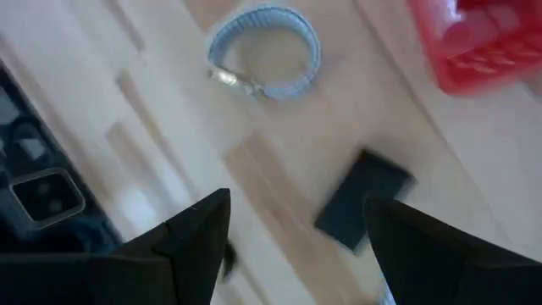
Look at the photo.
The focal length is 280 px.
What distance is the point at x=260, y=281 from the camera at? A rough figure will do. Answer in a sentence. The point at x=260, y=281 sits about 22 centimeters away.
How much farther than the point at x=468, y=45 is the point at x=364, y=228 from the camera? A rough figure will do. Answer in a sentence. It's 3 centimeters farther away.
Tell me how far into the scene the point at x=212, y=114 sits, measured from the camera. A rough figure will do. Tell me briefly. 20 centimeters.
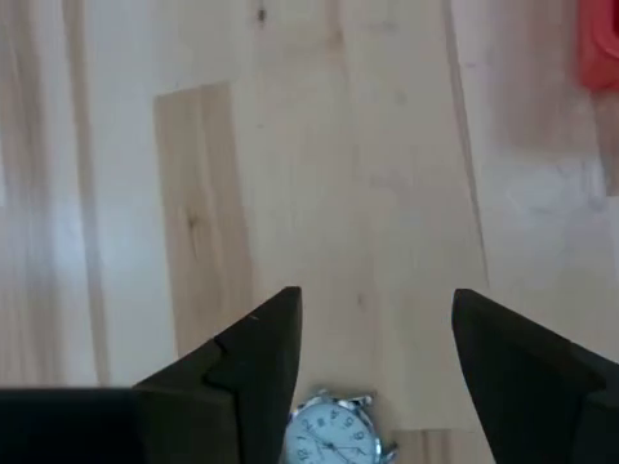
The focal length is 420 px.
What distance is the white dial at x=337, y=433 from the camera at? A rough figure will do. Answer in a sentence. The white dial at x=337, y=433 sits about 16 centimeters away.
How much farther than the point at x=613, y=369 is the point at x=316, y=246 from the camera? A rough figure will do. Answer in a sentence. It's 11 centimeters farther away.
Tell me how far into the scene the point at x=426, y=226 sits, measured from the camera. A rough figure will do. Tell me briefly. 16 centimeters.
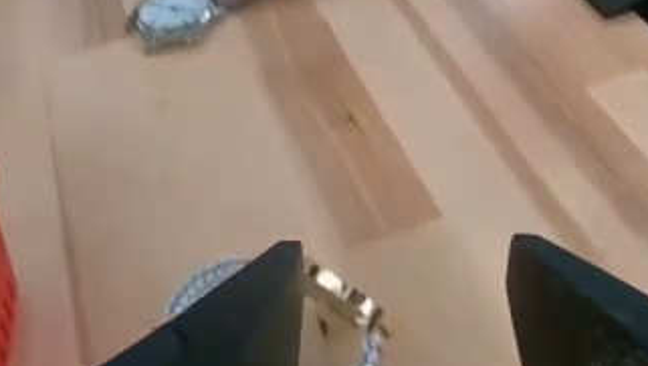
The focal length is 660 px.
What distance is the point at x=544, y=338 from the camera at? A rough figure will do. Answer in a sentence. The point at x=544, y=338 sits about 9 centimeters away.
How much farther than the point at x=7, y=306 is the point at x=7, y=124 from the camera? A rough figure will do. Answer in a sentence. It's 7 centimeters farther away.
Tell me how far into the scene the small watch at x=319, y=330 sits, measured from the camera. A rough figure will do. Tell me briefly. 22 centimeters.
